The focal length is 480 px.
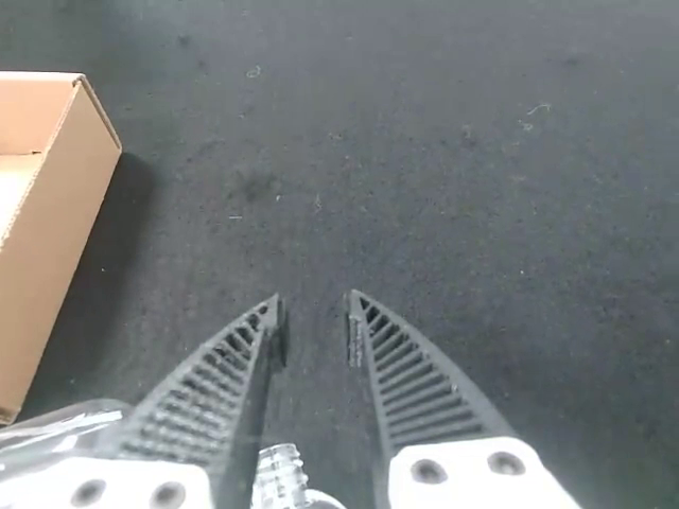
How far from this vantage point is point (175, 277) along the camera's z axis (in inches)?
8.97

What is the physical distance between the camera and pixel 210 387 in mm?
95

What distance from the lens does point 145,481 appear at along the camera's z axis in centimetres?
7.3

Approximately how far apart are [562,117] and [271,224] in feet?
0.58

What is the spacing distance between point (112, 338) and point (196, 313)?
37 millimetres

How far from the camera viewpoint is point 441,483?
79mm

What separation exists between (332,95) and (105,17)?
18.8 centimetres

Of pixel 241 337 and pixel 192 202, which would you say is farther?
pixel 192 202

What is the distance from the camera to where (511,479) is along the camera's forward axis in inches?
3.11

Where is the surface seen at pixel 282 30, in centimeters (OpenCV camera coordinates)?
(-3.5, -15.0, 33.1)

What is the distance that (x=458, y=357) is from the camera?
201mm

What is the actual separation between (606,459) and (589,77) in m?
0.22

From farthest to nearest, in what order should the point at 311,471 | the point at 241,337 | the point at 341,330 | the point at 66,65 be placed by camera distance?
the point at 66,65
the point at 341,330
the point at 311,471
the point at 241,337

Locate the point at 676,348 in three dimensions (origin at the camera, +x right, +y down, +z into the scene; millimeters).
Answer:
(142, 41, 199)

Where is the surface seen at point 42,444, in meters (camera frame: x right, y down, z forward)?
(-0.098, 0.066, 0.163)

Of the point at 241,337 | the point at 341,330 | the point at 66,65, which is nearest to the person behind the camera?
the point at 241,337

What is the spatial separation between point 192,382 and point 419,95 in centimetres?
24.1

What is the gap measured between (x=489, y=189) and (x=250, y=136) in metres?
0.14

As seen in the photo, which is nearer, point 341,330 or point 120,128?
point 341,330

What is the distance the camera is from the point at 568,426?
7.25 inches

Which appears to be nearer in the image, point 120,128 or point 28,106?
point 28,106

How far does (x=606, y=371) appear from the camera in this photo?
19.5cm

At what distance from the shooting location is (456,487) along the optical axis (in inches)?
3.04
